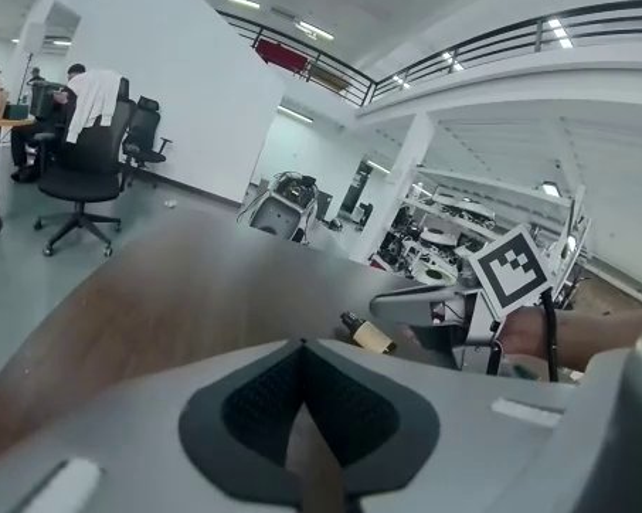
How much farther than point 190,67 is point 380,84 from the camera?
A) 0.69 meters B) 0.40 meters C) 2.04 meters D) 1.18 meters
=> C)
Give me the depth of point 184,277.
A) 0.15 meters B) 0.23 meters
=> B)
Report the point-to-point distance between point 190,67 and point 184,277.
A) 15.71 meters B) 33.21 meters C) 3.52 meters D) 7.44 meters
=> C)
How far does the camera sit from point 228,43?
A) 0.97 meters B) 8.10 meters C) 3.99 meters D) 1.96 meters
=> D)
